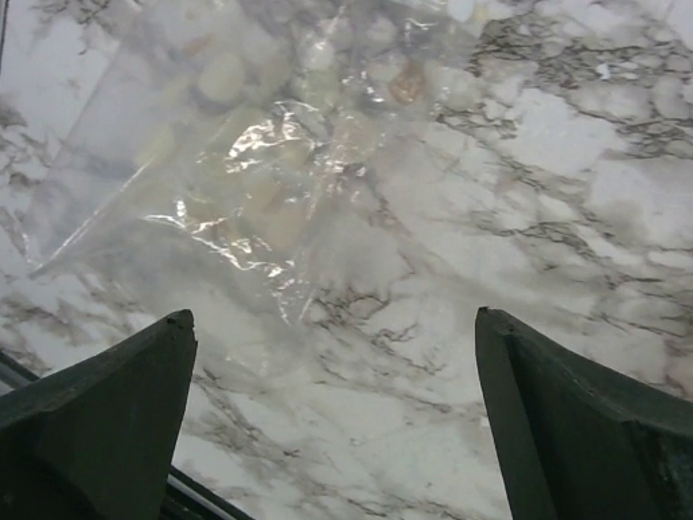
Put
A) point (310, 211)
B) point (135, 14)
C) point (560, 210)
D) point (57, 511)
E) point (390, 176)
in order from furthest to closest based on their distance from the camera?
point (135, 14) → point (310, 211) → point (390, 176) → point (560, 210) → point (57, 511)

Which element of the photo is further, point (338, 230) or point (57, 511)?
point (338, 230)

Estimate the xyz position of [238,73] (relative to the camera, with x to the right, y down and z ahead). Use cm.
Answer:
(-7.5, -13.1, 36.8)

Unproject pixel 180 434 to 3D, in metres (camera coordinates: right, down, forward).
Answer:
(-0.140, 0.148, 0.451)

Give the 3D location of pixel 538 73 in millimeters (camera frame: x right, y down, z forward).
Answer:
(109, -106, 294)

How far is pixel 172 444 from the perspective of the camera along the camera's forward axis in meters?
0.13

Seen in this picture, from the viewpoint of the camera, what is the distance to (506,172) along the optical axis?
310 mm

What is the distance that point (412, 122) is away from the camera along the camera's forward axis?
0.33m

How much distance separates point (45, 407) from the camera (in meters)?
0.08

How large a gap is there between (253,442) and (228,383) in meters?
0.05

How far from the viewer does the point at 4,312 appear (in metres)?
0.52

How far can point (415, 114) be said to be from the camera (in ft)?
1.07

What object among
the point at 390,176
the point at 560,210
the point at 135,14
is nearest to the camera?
the point at 560,210

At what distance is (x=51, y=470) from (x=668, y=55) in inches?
12.45

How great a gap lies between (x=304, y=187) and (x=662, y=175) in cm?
21.7

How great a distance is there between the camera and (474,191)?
320mm

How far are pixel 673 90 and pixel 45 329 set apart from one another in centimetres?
52.9

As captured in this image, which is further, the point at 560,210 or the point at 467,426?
the point at 467,426

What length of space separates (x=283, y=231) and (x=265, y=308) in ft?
0.20

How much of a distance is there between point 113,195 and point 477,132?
293 millimetres

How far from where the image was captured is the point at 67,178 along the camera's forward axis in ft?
1.48

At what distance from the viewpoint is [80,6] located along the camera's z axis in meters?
0.41

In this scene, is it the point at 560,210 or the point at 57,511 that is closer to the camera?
the point at 57,511
